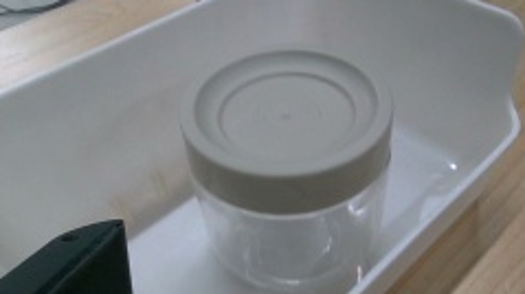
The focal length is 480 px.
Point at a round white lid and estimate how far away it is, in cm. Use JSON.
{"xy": [286, 117], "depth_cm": 17.8}
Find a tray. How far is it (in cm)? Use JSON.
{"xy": [56, 156], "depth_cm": 20.8}
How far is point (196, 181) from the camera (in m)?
0.175
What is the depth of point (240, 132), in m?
0.173
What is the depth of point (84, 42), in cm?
38.3
